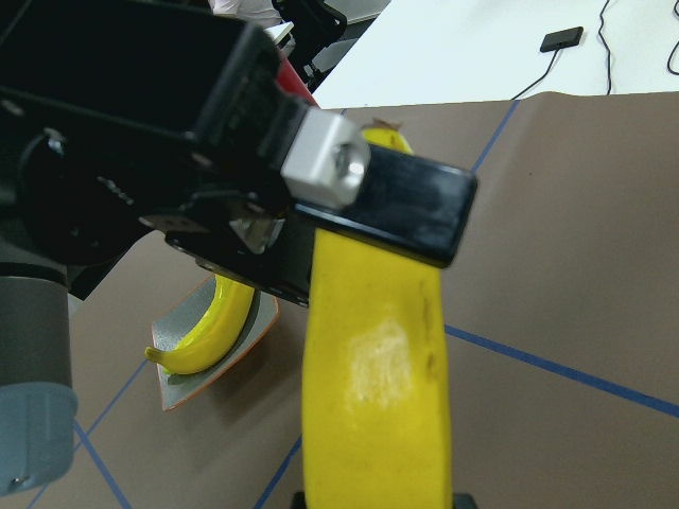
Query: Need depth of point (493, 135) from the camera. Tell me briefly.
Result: Point (493, 135) has a depth from the camera of 0.742m.
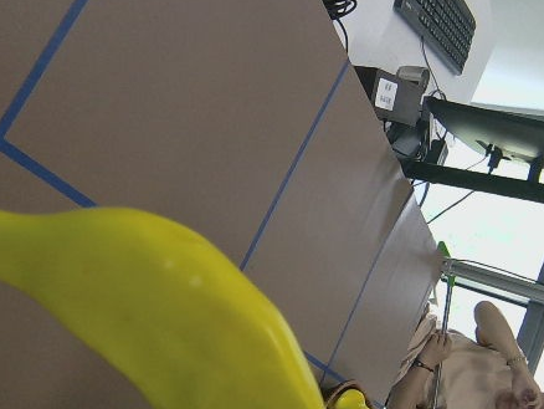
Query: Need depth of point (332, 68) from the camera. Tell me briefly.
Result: Point (332, 68) has a depth from the camera of 0.837m.
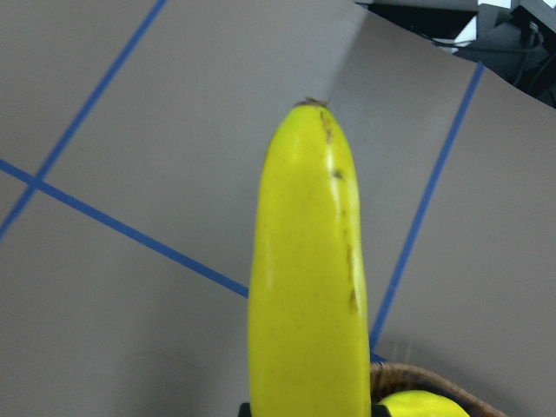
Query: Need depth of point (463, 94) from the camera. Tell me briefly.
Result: Point (463, 94) has a depth from the camera of 0.525m.
